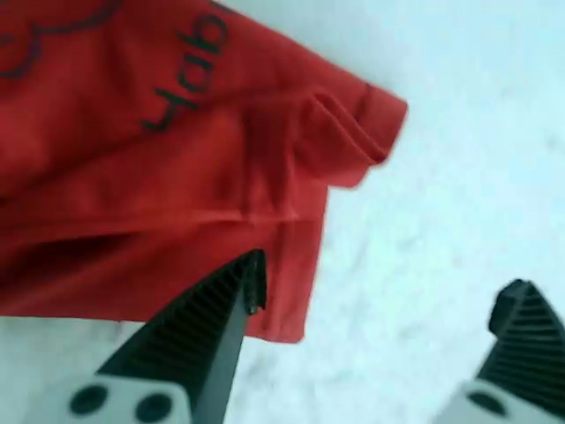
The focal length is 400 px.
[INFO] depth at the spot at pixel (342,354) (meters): 0.188
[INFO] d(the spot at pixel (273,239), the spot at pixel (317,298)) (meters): 0.035
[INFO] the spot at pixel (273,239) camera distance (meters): 0.171
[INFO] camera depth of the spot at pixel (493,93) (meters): 0.172
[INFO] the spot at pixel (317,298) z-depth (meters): 0.182
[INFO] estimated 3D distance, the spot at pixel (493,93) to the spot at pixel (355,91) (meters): 0.062
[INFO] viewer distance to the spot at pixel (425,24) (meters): 0.166
